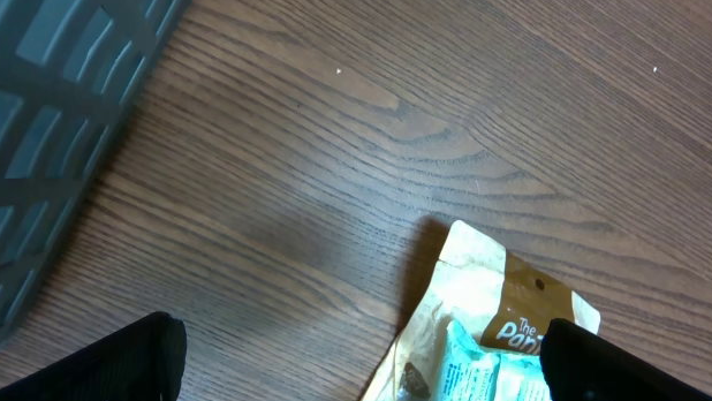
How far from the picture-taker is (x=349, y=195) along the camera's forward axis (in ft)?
0.79

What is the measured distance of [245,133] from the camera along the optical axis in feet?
0.75

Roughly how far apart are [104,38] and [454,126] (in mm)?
197

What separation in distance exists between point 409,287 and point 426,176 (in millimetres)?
75

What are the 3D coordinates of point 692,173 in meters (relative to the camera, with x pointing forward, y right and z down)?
(0.287, 0.263, -0.021)

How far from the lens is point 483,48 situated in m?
0.25

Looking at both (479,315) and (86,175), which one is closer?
(86,175)

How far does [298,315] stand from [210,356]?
0.06 metres

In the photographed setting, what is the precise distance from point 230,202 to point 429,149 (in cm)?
13.1

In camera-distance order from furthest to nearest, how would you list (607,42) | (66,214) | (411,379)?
(607,42), (411,379), (66,214)

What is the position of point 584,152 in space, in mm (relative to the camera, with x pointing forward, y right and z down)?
(270, 167, -35)

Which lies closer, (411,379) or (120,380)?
(120,380)

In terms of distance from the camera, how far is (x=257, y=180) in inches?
9.08

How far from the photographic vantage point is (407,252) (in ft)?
0.82

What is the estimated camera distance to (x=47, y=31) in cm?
10.6

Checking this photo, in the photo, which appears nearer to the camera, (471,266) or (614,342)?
(471,266)

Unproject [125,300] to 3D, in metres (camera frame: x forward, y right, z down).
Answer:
(0.219, -0.136, 0.059)

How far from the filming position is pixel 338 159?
0.24 m

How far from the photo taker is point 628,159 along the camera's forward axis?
27.7cm

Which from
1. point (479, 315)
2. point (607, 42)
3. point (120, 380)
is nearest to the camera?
point (120, 380)

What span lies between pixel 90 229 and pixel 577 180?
12.63 inches

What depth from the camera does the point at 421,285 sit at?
0.823 ft

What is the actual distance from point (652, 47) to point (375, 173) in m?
0.23
